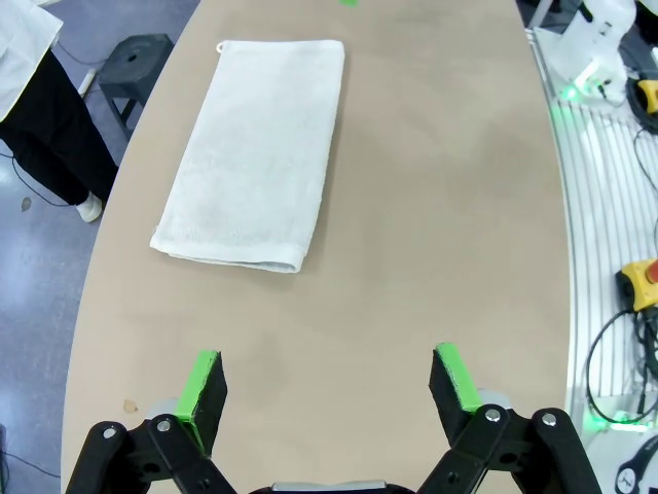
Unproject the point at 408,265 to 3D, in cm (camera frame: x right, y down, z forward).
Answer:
(8.8, 1.3, 40.2)

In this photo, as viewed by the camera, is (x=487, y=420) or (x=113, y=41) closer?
(x=487, y=420)

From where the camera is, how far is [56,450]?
1.119 metres

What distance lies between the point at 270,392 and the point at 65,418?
278 millimetres

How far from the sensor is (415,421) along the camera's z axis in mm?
353

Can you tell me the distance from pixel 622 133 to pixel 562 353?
1.983 feet

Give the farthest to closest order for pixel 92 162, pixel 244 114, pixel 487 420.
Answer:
pixel 92 162 > pixel 244 114 > pixel 487 420

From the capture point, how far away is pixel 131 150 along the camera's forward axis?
0.459 metres

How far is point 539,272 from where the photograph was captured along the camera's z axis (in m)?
0.395

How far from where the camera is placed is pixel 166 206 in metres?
0.429

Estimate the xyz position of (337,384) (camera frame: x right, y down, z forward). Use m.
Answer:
(0.010, 0.134, 0.367)

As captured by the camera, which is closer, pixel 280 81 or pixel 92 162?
pixel 280 81

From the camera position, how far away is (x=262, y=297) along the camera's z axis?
39.5cm

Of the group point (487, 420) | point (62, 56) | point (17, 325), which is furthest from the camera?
point (62, 56)

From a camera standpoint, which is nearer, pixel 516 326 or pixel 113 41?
pixel 516 326

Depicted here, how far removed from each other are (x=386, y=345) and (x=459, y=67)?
0.413m

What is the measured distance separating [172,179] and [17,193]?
1.797m

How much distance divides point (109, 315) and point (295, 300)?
22.9cm

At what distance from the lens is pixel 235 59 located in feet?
1.636

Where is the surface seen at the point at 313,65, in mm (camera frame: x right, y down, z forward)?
(-22, -269, 488)

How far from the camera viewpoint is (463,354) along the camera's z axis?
37.1 centimetres

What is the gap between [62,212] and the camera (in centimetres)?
143.2

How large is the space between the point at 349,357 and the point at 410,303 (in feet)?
0.286
